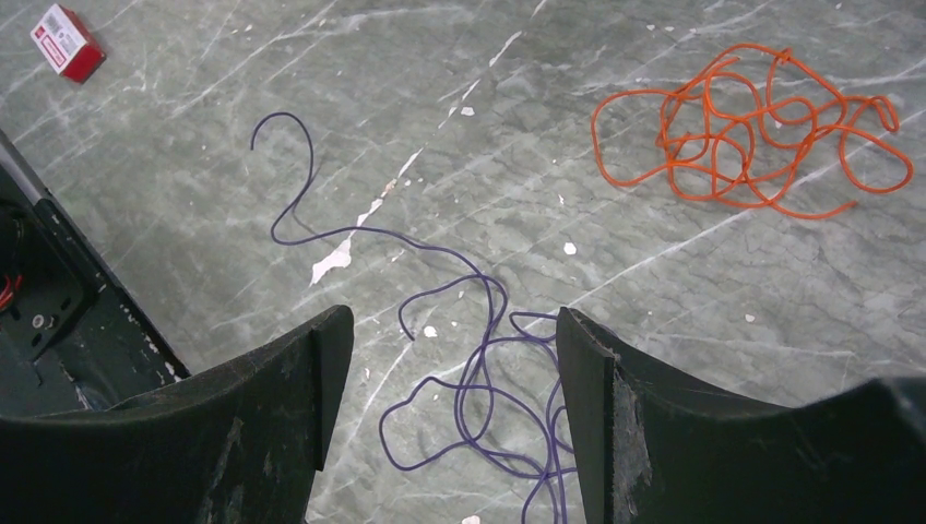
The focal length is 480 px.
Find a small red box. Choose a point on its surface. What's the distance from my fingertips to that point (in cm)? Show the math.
Where the fingertips would meet: pixel (453, 319), depth ≈ 14.9 cm
Small red box: pixel (69, 46), depth ≈ 40.0 cm
Ahead = object depth - fingertip depth = 40.0 - 14.9 = 25.1 cm
Right of the fingertips ≈ -33.7 cm
Down from the fingertips ≈ -20.1 cm
Straight-line distance = √(ahead² + right² + down²) = √(25.1² + (-33.7)² + (-20.1)²) = 46.6 cm
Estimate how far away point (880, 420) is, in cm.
3.6
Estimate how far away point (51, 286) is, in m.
0.357
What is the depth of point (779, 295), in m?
0.238
